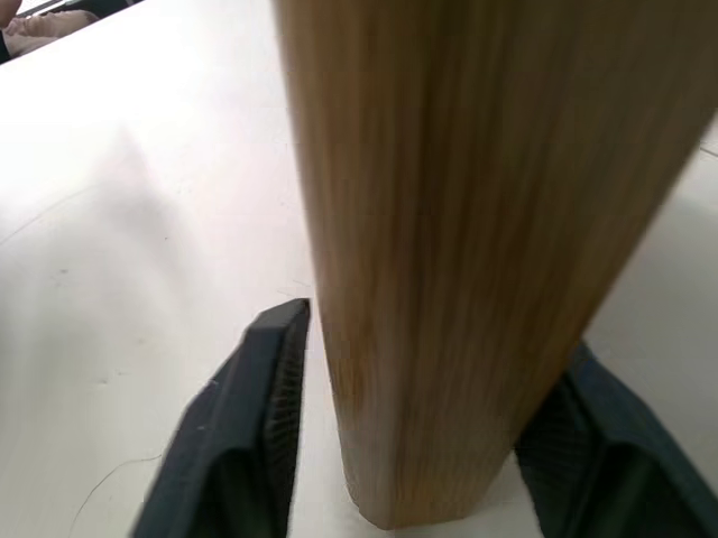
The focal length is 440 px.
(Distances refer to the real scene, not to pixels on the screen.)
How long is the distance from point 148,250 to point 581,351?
0.18 m

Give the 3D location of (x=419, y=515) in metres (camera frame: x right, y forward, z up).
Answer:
(0.015, 0.097, -0.054)

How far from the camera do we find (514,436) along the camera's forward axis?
0.239 ft

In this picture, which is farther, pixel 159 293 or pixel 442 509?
pixel 159 293

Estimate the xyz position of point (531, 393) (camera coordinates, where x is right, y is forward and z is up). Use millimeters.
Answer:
(26, 65, -18)

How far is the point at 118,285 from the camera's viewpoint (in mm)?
187

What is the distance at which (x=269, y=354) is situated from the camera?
70 millimetres

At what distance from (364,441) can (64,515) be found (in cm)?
10.2

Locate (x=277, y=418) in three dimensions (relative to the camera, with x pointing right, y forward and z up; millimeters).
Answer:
(-11, 65, -22)

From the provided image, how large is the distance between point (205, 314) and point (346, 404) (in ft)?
0.34

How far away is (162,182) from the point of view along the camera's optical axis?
234 mm

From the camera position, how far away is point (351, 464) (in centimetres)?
9.1

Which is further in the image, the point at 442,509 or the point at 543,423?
the point at 442,509

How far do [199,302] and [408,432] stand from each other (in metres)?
0.12

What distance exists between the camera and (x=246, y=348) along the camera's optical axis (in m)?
0.07

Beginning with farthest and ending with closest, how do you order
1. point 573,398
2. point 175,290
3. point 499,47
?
point 175,290
point 573,398
point 499,47

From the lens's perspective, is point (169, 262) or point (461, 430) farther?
point (169, 262)

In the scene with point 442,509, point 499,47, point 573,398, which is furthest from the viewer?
point 442,509

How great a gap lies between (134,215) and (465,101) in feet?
0.70

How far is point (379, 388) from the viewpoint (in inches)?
2.61

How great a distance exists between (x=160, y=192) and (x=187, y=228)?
0.04 metres

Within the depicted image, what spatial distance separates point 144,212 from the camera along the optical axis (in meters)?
0.22

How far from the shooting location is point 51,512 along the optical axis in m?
0.12
